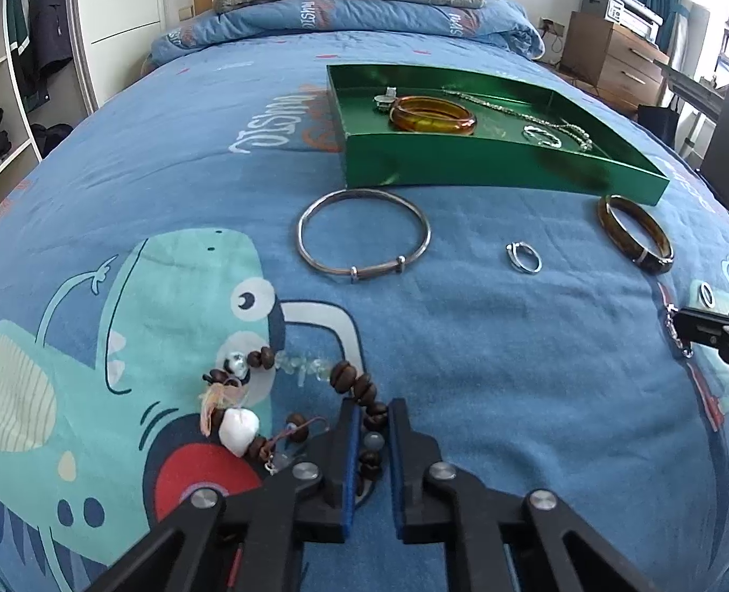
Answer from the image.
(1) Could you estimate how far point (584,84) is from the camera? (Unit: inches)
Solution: 44.5in.
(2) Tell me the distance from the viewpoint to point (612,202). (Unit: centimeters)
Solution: 20.0cm.
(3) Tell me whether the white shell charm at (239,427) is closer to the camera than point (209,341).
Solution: Yep.
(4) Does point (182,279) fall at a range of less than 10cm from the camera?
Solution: Nope.
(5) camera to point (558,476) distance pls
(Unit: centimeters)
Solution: 9.8cm.
